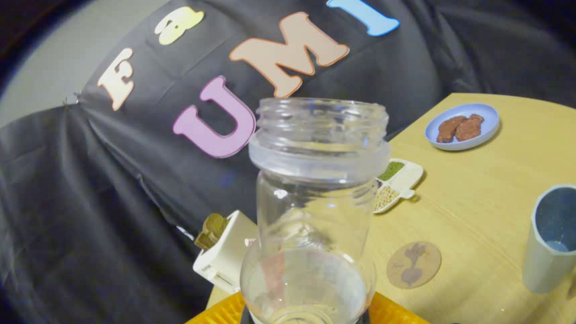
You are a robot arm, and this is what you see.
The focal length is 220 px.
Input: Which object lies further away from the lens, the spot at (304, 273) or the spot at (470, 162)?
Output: the spot at (470, 162)
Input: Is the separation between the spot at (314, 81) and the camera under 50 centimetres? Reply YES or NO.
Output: NO
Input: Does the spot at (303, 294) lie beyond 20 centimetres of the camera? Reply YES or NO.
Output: NO
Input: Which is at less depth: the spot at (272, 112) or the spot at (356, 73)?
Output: the spot at (272, 112)
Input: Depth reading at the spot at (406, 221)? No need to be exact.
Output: approximately 34 centimetres
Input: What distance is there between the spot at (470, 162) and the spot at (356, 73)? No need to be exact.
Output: approximately 54 centimetres
